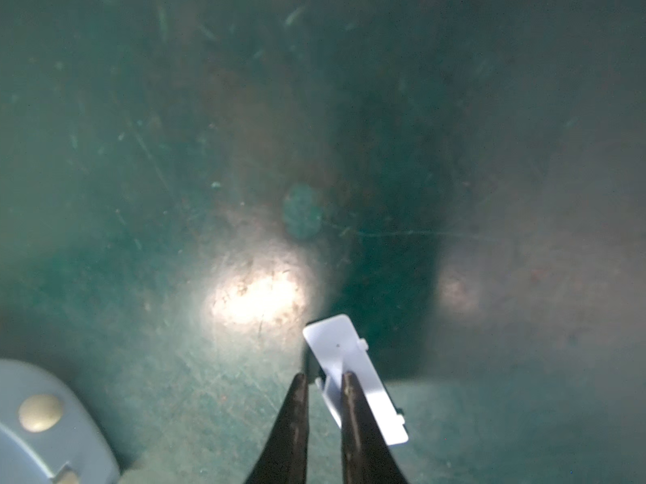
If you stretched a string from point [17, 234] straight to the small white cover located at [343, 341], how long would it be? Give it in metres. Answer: 0.126
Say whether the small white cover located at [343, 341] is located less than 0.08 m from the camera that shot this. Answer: no
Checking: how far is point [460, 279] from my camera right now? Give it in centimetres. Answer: 8.3
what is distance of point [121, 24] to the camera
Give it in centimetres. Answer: 6.9
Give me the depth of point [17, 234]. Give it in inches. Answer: 3.9
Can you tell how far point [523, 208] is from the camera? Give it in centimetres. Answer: 7.4
